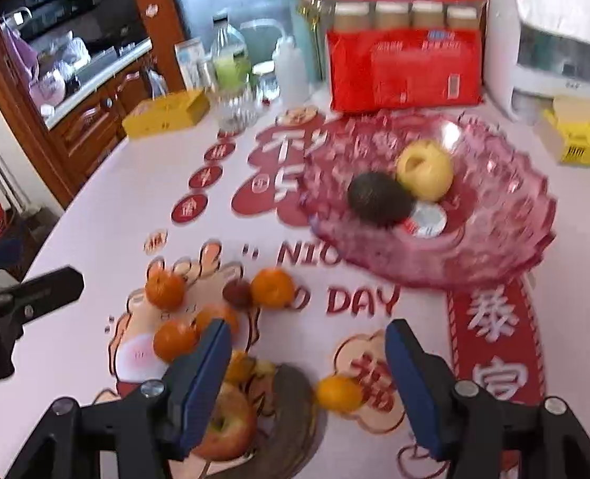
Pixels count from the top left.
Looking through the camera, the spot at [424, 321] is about 27.7 centimetres away.
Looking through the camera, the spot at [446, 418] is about 6.1 centimetres away.
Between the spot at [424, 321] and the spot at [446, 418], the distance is 23.4 centimetres.
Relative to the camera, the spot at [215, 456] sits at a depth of 19.3 centimetres.
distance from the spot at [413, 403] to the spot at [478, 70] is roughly 59.8 centimetres
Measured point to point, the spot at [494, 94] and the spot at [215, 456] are 69.0 centimetres apart.
